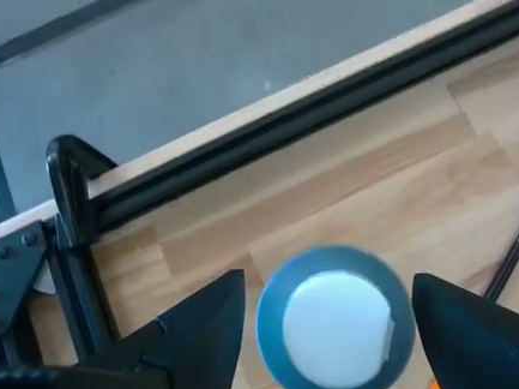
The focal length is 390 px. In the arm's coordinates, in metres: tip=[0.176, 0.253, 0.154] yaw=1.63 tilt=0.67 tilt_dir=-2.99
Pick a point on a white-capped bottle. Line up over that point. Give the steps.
White-capped bottle: pixel (330, 323)
Going straight down, the gripper lands at: (330, 287)
Offset right in the image ≈ -0.001 m
Offset up in the image ≈ -0.011 m
Image right, in the arm's axes = (cos(yaw), sin(yaw)) = (cos(1.63), sin(1.63)) = (-0.059, 0.998)
Image up, in the arm's axes = (-sin(yaw), cos(yaw)) = (-0.998, -0.059)
Move = offset right * image right + offset up * image up = -0.001 * (-0.059, 0.998) + (-0.011) * (-0.998, -0.059) = (0.011, 0.000) m
New position = tip + move = (0.176, 0.253) + (0.011, 0.000) = (0.187, 0.253) m
Length of the move = sqrt(0.011^2 + 0.000^2) = 0.011 m
Lined up already (within 0.02 m)? 0.011 < 0.02, so yes
